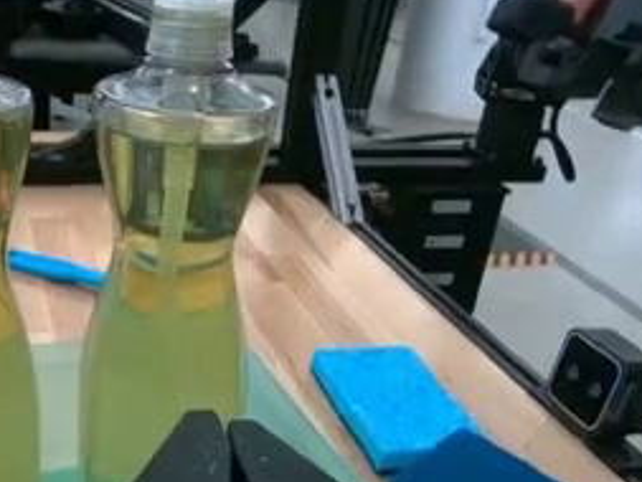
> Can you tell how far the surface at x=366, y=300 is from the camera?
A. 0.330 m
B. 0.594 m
B
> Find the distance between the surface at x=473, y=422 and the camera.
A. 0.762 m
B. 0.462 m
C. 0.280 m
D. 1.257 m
B
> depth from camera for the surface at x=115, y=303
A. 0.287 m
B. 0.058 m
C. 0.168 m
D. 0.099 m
A
